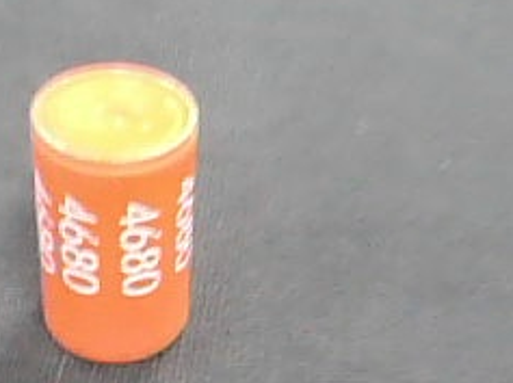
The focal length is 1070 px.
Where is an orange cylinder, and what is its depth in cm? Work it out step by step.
Position in the image: (113, 126)
Edges: (114, 63), (114, 362)
Size in the image = 362 − 63 = 299 px
Physical size ≈ 8.4 cm
Distance = focal length × physical size / size in the image = 1070 × 8.4 / 299 = 30.1 cm
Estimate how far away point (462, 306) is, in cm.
34.1
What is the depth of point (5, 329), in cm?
31.8
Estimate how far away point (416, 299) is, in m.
0.342
